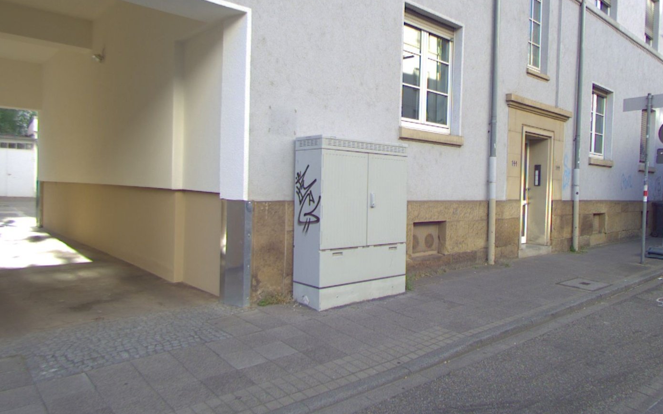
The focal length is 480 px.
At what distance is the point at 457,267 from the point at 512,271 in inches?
34.0

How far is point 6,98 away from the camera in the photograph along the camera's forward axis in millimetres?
12402

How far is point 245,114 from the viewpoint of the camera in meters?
5.13

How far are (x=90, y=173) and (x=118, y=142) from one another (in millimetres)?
1724

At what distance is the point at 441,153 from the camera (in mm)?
7286

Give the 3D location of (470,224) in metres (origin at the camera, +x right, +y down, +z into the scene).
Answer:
(2.34, 0.28, 7.84)

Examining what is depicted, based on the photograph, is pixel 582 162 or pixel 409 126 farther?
pixel 582 162

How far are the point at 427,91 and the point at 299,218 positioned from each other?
3208 mm

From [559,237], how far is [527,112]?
2.87m

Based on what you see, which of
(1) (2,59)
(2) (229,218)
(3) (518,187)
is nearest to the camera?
(2) (229,218)

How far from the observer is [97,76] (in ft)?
29.2

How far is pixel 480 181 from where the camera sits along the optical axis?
26.3ft

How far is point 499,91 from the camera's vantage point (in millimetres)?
8102

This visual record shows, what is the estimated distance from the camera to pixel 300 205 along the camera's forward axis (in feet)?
17.9

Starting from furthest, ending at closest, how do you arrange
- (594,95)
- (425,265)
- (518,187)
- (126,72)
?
1. (594,95)
2. (518,187)
3. (126,72)
4. (425,265)

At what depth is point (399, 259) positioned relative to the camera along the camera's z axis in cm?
593

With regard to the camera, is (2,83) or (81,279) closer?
(81,279)

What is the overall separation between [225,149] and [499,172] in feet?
17.1

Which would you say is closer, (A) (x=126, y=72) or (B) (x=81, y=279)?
(B) (x=81, y=279)

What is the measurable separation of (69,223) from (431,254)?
8214 mm

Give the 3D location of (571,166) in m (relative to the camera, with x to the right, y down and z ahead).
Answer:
(5.40, -0.87, 10.34)

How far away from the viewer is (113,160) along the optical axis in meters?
8.26

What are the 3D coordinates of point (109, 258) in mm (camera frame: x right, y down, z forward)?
(-3631, 811, 8102)
